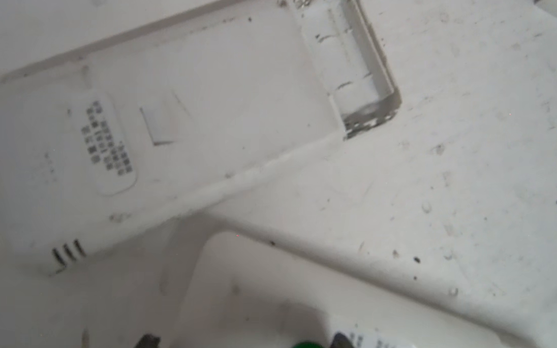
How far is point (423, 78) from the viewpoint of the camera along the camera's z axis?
5.33 inches

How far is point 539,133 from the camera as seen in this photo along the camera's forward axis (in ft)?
0.47

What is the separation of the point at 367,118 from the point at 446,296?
66 mm

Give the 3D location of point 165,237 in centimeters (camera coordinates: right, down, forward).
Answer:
(-3.7, 1.9, 11.0)

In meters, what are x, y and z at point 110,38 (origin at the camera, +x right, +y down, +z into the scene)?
(-0.058, -0.044, 0.111)

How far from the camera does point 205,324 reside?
0.313 ft

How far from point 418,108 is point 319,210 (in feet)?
0.17

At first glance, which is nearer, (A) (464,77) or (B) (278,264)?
(B) (278,264)

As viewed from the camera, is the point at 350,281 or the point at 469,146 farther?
the point at 469,146

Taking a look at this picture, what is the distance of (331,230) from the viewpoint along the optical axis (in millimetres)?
122

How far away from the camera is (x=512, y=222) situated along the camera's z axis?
138mm

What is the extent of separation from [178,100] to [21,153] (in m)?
0.05

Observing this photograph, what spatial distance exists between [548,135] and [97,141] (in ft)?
0.54

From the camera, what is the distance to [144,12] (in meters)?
0.11

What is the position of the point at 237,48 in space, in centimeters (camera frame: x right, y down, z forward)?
(-1.3, -3.7, 10.5)

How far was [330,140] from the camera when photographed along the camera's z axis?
0.11 meters

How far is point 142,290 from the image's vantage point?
0.11m

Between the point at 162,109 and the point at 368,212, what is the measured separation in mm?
77

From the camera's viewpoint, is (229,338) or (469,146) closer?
(229,338)

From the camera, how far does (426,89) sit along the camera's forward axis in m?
0.14

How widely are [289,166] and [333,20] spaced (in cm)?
5.6
